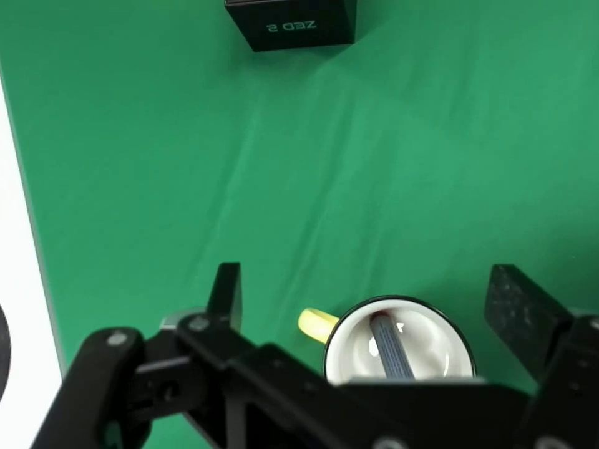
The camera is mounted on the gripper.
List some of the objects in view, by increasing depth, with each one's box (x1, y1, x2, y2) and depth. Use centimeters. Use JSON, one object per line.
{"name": "dark gray marker", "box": [370, 312, 414, 379], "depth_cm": 31.2}
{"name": "white mug", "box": [298, 296, 475, 385], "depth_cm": 31.9}

